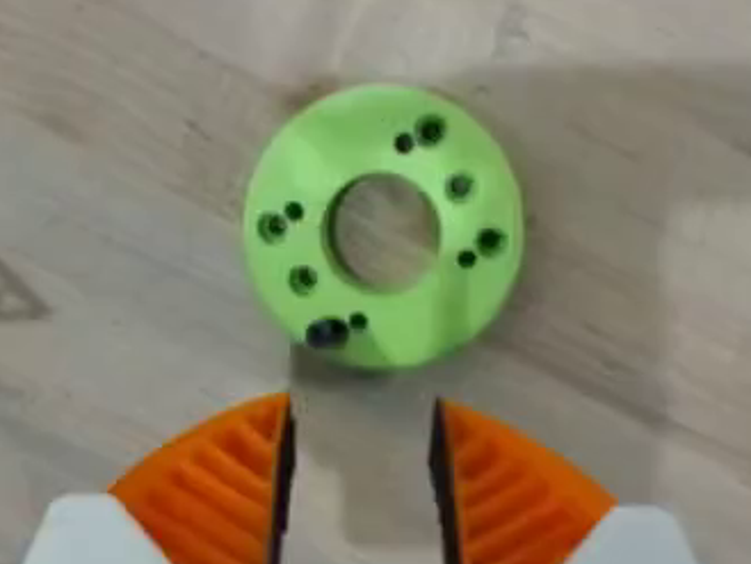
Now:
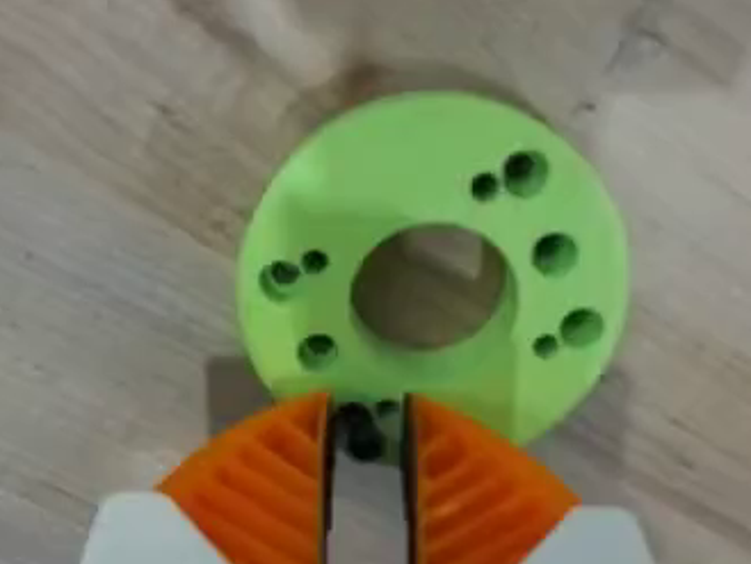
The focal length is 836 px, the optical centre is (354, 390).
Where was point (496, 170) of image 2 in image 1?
[410, 129]
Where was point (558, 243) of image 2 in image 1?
[462, 179]
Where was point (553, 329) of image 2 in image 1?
[470, 245]
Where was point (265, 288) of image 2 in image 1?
[262, 234]
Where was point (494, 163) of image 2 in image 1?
[408, 124]
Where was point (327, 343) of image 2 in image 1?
[309, 273]
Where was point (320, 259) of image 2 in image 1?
[297, 208]
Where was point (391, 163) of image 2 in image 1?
[338, 135]
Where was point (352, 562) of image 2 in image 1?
[356, 468]
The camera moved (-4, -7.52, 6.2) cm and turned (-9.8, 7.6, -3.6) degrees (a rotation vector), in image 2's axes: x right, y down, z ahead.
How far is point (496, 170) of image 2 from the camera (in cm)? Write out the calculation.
Match in image 1: (410, 129)
Lens distortion: small
With the camera's turn undone = (410, 129) rotated by (9.8, -7.6, 3.6) degrees = (321, -37)
Disparity in y = -37 - 170 = -207 px
Pixels from centre = -37 - 390 = -427 px
Depth = (focal length * move down - pixels from centre * move ahead) / disparity = (836 * (-7.52) - (-427) * 6.2) / (-207) = (-6286.72 - (-2647.4)) / (-207) = -3639.32 / (-207) = 17.6 cm
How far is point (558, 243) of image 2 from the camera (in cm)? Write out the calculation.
Match in image 1: (462, 179)
Lens distortion: small
With the camera's turn undone = (462, 179) rotated by (9.8, -7.6, 3.6) degrees = (372, 25)
Disparity in y = 25 - 243 = -218 px
Pixels from centre = 25 - 390 = -365 px
Depth = (focal length * move down - pixels from centre * move ahead) / disparity = (836 * (-7.52) - (-365) * 6.2) / (-218) = (-6286.72 - (-2263)) / (-218) = -4023.72 / (-218) = 18.5 cm
